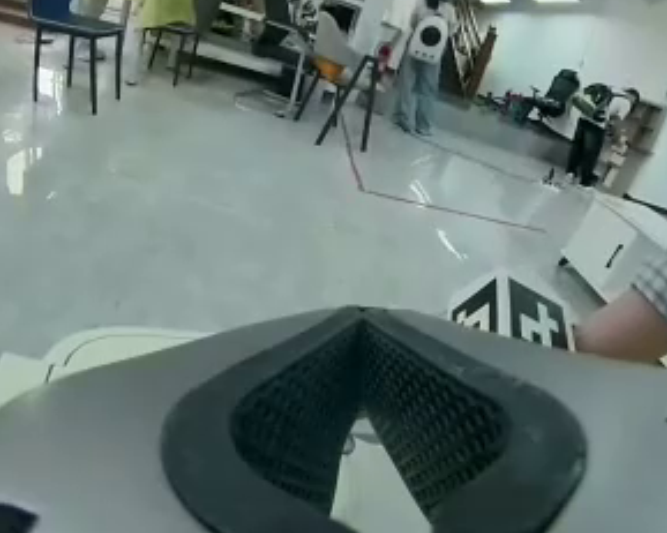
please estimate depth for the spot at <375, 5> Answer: Approximately 254.9 cm.
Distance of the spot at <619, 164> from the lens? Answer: Approximately 340.0 cm.
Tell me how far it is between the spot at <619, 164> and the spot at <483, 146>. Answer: The distance is about 183.2 cm.
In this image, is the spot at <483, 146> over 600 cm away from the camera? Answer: No
